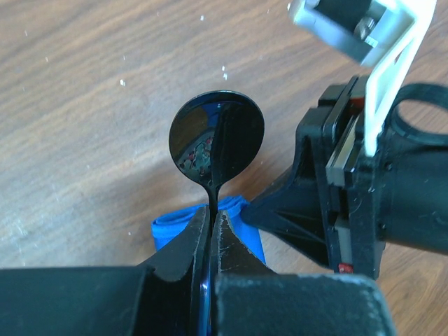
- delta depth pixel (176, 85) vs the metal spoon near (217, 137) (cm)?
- Approximately 10.6 centimetres
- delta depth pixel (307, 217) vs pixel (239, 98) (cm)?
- Approximately 6.1 centimetres
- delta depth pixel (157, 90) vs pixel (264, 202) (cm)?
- Approximately 3.0 centimetres
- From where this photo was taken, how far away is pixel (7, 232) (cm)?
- Approximately 18.4 centimetres
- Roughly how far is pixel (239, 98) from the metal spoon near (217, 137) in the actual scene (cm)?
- Approximately 1.8 centimetres
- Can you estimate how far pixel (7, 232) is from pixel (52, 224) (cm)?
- Approximately 2.7 centimetres
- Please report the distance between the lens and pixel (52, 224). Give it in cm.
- Approximately 19.1 centimetres
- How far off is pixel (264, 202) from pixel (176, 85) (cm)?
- Approximately 11.7 centimetres
